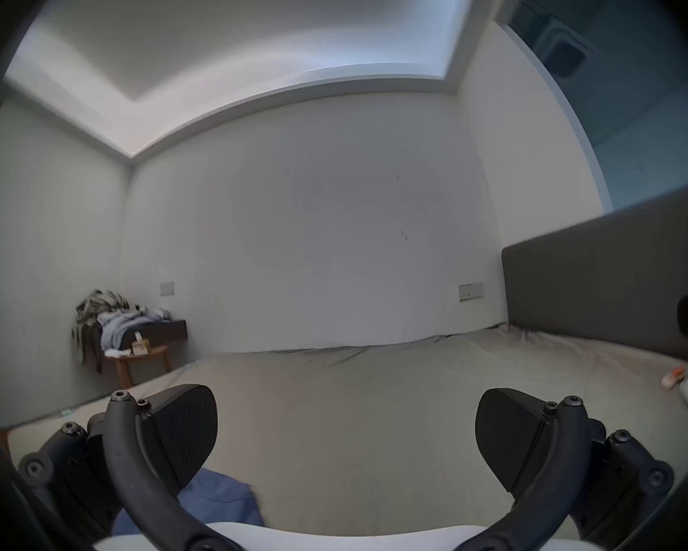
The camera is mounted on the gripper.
How far away does the spot at x=332, y=285 sit from the point where this was shot? Round it. Tell me briefly.

I'd say 4 feet.

Work out which of the spot at x=472, y=434 and the spot at x=440, y=128 is closer to the camera. Tell me briefly.

I'd say the spot at x=472, y=434.

What is the depth value of the spot at x=262, y=315? Round it. Tell me briefly.

I'd estimate 5 feet.

What depth would a depth sensor at the camera report for the spot at x=478, y=235? Round it. Tell me briefly.

About 4 feet.

How far does the spot at x=496, y=302 sit from the spot at x=472, y=434? Round it. Tell me briefly.

4 feet or so.

Report the depth value at the spot at x=494, y=298. Round it. Tell me briefly.

Around 4 feet.

Distance of the spot at x=496, y=302 from the lens? Round it. Tell me briefly.

4 feet, roughly.

